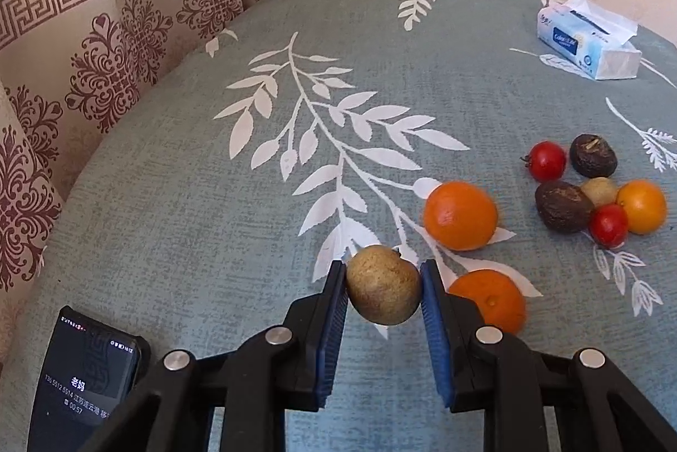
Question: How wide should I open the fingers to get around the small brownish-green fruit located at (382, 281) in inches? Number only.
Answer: 1.0

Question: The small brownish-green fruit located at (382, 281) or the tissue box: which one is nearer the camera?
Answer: small brownish-green fruit

